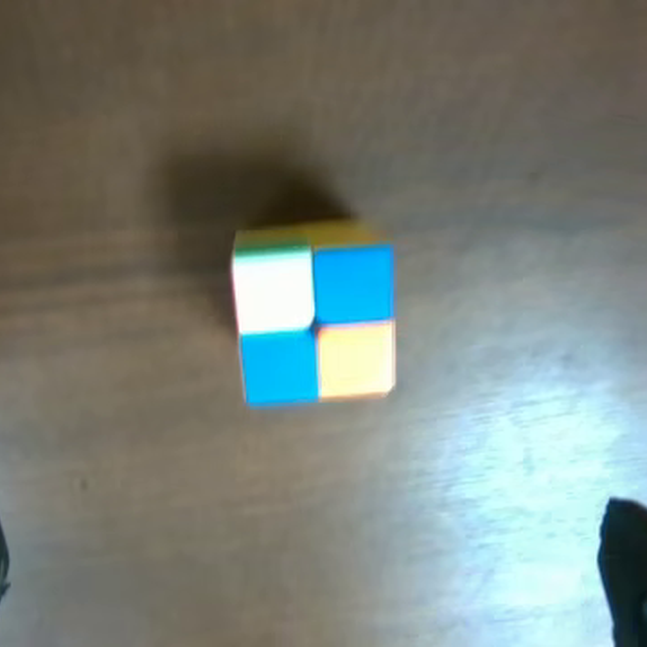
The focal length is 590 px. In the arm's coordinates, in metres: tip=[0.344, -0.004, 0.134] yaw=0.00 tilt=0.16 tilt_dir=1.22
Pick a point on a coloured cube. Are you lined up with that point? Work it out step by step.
Coloured cube: pixel (311, 268)
Spot straight below the gripper: (273, 347)
Gap right in the picture: about 0.012 m
Gap up in the picture: about 0.025 m
Picture right, in the arm's axes = (cos(yaw), sin(yaw)) = (cos(0.00), sin(0.00)) = (1.000, 0.000)
Picture up, in the arm's axes = (-sin(yaw), cos(yaw)) = (0.000, 1.000)
Move = gap right * picture right + gap up * picture up = 0.012 * (1.000, 0.000) + 0.025 * (0.000, 1.000) = (0.012, 0.025) m
New position = tip + move = (0.344, -0.004) + (0.012, 0.025) = (0.356, 0.021) m
Length of the move = sqrt(0.012^2 + 0.025^2) = 0.028 m
Lined up (within 0.02 m)? 0.028 >= 0.02, so no
